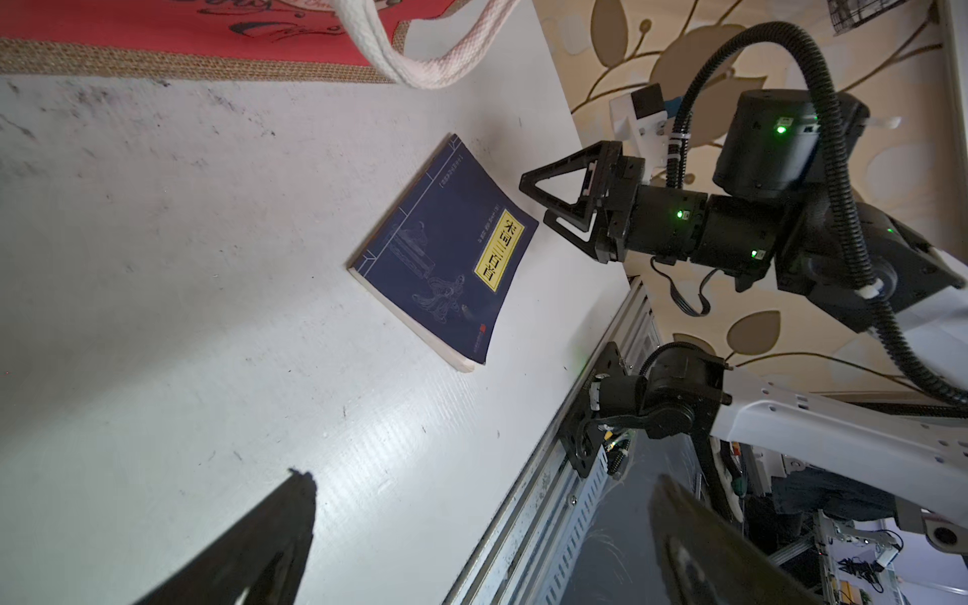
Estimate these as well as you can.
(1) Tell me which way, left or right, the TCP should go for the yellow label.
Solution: Hmm, right.
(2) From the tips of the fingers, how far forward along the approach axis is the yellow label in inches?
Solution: The yellow label is 11.7 inches ahead.
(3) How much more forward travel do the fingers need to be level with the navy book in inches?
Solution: 8.5 inches more.
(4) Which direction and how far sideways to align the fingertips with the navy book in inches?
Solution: Should be 1.5 inches to the left.
